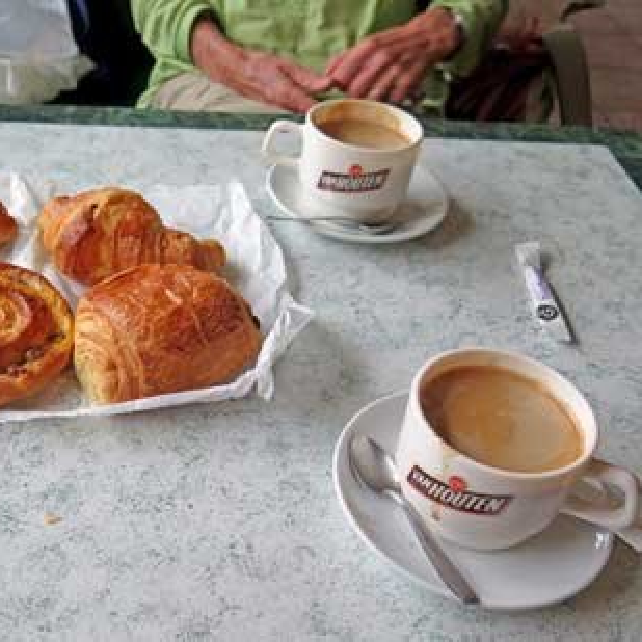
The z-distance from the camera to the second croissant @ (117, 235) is 34.4 inches.
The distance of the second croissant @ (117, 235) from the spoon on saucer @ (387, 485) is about 9.7 inches.
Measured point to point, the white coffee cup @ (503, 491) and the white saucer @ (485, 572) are 2.1 inches apart.
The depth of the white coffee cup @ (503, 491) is 27.0 inches.
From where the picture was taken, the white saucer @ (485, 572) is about 28.1 inches away.
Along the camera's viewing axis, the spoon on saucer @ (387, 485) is 29.3 inches out.
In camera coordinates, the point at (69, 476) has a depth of 29.9 inches.
